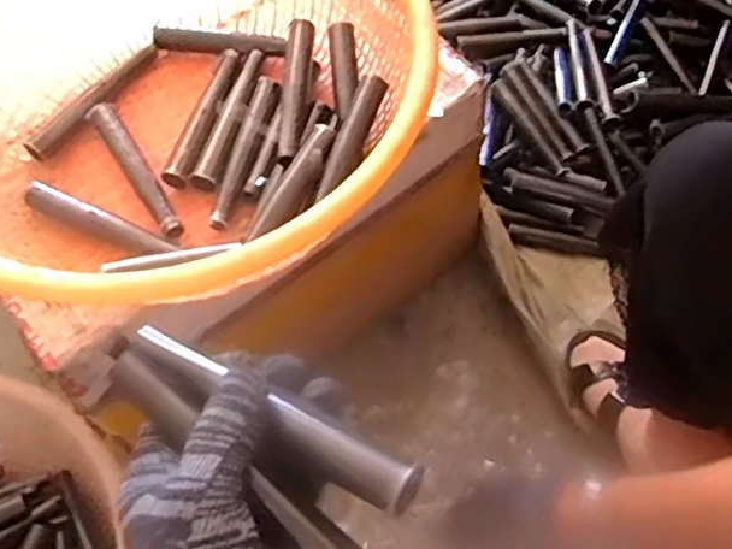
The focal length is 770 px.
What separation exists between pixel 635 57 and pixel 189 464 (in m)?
0.918

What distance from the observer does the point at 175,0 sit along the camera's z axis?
2.383ft

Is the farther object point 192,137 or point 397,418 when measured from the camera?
point 397,418

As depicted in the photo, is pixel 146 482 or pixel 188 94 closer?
pixel 146 482

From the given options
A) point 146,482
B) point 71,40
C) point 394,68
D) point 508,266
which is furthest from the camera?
point 508,266

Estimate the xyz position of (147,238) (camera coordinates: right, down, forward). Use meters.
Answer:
(-0.174, -0.028, 0.626)

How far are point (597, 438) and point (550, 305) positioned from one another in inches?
6.78

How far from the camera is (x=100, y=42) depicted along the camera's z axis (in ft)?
2.374

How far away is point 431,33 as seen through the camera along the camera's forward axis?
22.29 inches

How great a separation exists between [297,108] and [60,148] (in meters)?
0.210

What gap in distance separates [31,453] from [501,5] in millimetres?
812

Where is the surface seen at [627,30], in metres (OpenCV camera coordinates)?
(0.356, -0.331, 1.030)

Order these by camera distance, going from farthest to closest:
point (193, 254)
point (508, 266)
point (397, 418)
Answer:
point (508, 266) → point (397, 418) → point (193, 254)

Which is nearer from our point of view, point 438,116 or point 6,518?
point 438,116

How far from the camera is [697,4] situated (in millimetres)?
1035

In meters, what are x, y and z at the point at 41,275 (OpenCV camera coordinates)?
(-0.195, 0.000, 0.475)

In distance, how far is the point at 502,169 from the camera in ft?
3.139

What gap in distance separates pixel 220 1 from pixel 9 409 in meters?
0.453

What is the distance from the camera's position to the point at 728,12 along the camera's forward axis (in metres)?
1.023

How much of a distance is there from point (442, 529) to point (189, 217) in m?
0.382

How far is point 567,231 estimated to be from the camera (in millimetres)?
930

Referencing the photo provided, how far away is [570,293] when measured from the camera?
91.0 cm

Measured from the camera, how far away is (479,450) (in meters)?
0.790
